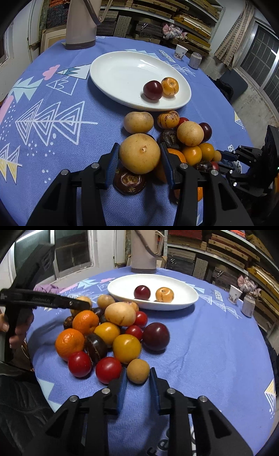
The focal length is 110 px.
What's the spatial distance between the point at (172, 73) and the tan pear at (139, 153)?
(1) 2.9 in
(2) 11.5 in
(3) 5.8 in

(2)

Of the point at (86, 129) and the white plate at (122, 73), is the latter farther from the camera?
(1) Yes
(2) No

(1)

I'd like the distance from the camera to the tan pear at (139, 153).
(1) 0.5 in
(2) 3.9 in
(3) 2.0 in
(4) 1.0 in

(2)

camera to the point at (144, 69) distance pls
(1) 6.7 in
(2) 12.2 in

(2)

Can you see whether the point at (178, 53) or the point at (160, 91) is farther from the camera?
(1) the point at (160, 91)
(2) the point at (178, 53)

(2)

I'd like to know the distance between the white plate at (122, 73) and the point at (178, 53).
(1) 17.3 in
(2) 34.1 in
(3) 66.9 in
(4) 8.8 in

(1)

